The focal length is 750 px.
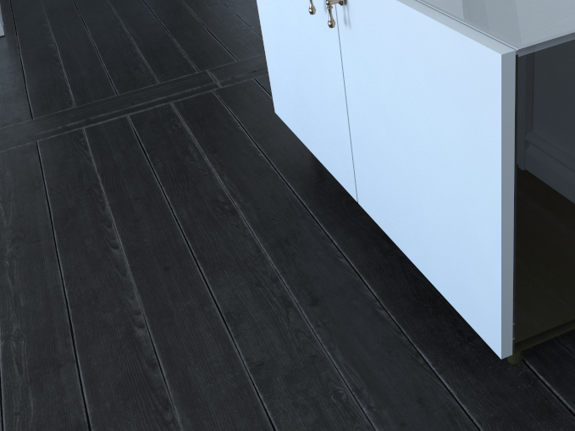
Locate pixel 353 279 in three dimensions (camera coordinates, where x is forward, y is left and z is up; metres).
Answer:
(1.84, -0.16, -0.15)

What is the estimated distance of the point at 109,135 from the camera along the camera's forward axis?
2665 mm

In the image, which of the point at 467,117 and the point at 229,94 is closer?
the point at 467,117

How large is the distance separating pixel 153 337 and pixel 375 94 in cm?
76

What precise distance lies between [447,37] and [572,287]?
842 cm

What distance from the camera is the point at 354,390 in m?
1.56

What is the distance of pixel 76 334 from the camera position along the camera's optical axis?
5.96ft

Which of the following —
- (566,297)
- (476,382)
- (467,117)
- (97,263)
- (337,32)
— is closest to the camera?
(467,117)

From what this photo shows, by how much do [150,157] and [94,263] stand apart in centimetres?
56

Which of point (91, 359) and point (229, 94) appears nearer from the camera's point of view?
point (91, 359)

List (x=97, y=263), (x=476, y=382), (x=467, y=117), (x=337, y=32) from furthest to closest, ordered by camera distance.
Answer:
(x=97, y=263)
(x=337, y=32)
(x=476, y=382)
(x=467, y=117)

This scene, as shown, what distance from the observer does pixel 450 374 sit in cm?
156

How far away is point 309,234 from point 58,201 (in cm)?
84

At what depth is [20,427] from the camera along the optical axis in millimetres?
1602

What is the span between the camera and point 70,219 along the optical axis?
2.24 m

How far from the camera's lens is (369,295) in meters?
1.79

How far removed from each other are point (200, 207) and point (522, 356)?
39.9 inches

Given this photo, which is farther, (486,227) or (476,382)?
(476,382)

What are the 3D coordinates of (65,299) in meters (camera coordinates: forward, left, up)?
(1.94, 0.57, -0.22)

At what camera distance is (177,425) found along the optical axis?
1548 millimetres

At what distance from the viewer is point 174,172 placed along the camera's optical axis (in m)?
2.38

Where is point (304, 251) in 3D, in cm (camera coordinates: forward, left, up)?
(196, -4, -9)

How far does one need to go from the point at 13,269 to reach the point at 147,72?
4.24 feet
